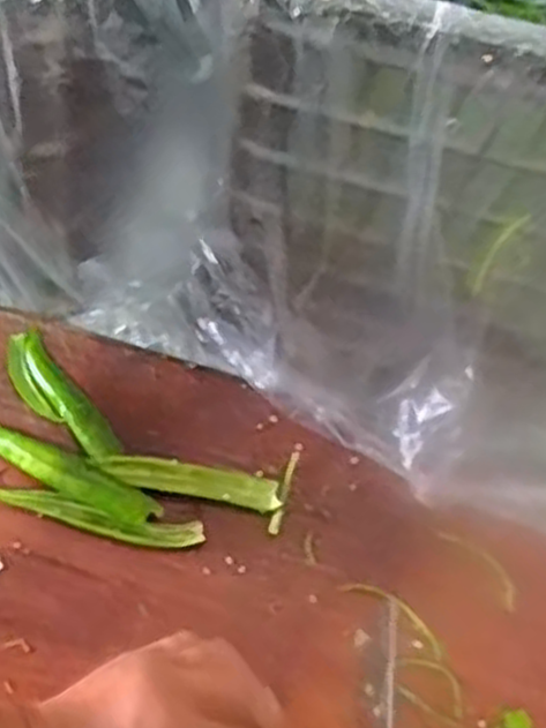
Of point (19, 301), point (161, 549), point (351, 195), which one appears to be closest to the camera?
point (351, 195)

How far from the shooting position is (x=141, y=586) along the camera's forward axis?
1.697 ft

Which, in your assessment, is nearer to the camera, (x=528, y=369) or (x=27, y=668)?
(x=27, y=668)

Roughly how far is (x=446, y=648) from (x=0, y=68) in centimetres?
38.5

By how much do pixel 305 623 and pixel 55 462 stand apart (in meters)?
0.168

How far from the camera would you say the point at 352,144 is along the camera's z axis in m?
0.442

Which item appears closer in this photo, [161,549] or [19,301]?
[161,549]

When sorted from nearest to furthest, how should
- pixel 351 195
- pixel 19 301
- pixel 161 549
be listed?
pixel 351 195
pixel 161 549
pixel 19 301

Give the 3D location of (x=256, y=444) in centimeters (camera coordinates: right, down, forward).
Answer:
(-1.1, 5.0, 57.2)

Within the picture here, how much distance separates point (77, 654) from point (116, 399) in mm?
158

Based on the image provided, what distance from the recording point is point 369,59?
404 millimetres

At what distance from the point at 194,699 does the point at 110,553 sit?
0.382ft

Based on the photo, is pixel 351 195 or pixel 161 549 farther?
pixel 161 549

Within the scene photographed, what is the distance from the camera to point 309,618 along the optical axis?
0.522 m

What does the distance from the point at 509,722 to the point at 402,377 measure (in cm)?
19.5

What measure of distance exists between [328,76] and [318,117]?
23 mm

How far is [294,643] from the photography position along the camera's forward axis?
0.513 m

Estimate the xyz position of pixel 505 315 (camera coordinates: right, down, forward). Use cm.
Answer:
(12.2, -2.6, 50.9)

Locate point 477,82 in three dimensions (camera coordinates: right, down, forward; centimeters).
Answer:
(8.3, -11.5, 39.2)

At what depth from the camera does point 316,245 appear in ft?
1.624

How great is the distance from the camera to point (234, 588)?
0.527 meters

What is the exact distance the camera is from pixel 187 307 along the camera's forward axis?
62.8 centimetres

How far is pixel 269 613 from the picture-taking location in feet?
1.712
